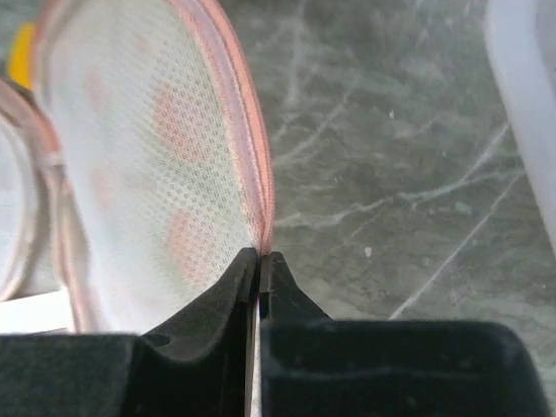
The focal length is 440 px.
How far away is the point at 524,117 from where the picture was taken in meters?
0.127

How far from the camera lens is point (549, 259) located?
219mm

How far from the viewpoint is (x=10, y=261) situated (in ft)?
0.915

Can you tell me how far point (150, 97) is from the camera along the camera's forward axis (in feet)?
0.588

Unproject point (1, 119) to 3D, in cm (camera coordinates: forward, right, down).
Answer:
(26.1, -16.5, -5.3)

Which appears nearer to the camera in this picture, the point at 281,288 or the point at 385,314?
the point at 281,288

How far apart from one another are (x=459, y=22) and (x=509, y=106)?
124 millimetres

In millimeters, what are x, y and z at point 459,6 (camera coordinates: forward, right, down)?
(230, 96, -107)

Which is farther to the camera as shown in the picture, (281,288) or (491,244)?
(491,244)

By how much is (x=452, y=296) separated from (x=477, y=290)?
13 millimetres

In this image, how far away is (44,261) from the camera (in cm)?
27.4

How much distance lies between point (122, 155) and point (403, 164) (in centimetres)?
14.3

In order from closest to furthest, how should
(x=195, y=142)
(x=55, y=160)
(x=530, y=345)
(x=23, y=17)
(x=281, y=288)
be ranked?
(x=281, y=288), (x=195, y=142), (x=530, y=345), (x=55, y=160), (x=23, y=17)

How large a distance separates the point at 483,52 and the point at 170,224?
0.593ft

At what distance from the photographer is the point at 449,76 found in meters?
0.230

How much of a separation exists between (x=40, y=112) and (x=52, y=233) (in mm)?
72

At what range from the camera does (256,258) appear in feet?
0.430

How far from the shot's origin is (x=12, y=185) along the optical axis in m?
0.272

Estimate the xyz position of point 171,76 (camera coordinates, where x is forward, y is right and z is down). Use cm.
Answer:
(16.7, -4.1, -5.0)

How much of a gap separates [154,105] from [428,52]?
147 mm

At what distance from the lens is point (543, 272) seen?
22.0 centimetres

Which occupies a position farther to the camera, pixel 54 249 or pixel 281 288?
pixel 54 249

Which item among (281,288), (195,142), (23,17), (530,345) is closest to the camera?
(281,288)
